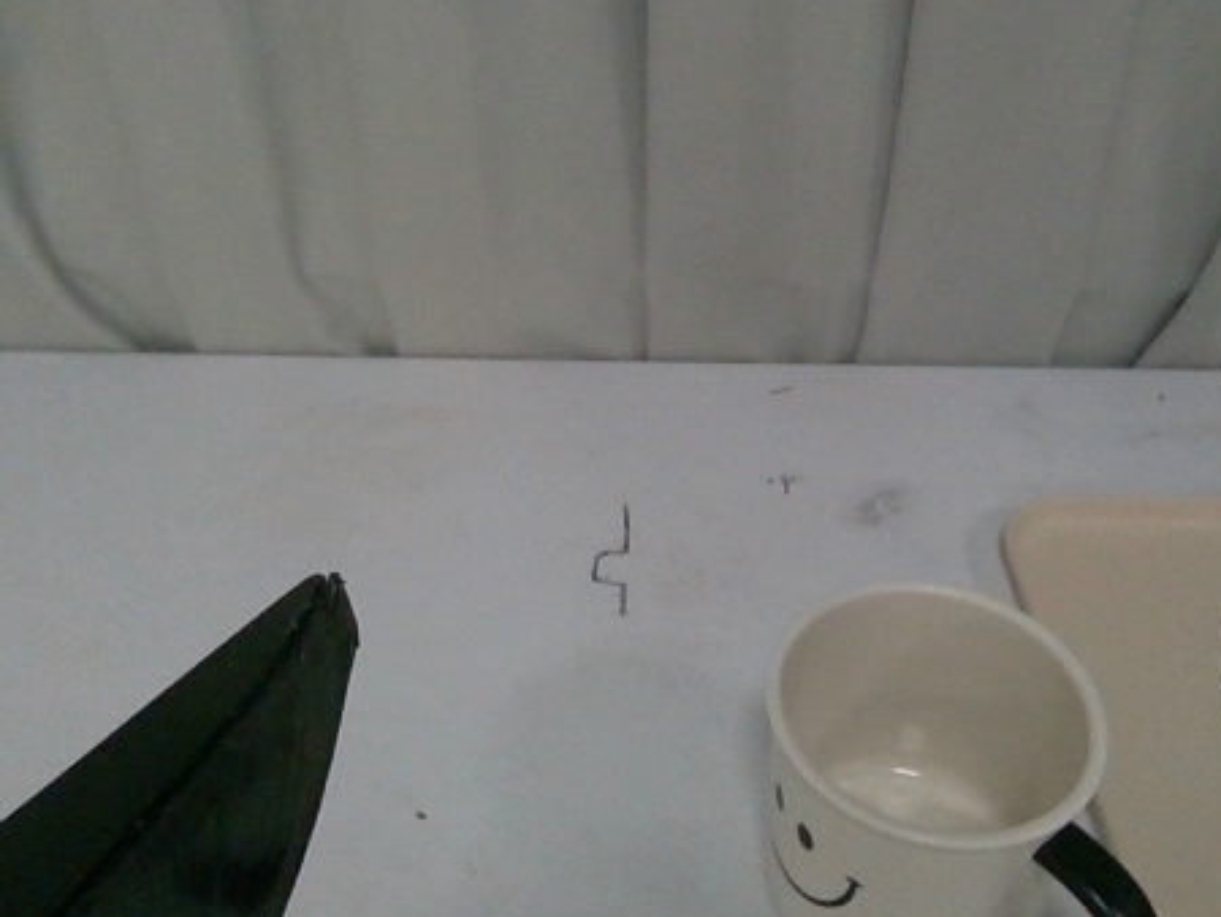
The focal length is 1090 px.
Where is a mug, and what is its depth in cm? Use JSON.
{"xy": [934, 720], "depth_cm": 37.0}
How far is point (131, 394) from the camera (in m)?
0.593
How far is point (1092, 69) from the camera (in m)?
0.503
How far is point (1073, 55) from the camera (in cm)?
50.0
